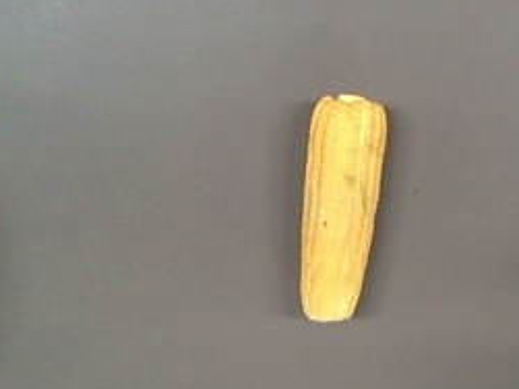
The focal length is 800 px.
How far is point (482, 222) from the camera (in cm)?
57.3
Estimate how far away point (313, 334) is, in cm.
58.8
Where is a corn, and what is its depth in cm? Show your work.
Location: (346, 150)
Endpoints: (327, 320), (352, 96)
Apparent span = √((352 - 327)² + (320 - 96)²) = 225 px
True span ≈ 15.4 cm
Depth = focal length · true span / apparent span = 800 · 15.4 / 225 = 54.8 cm
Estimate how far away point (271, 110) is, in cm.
56.0
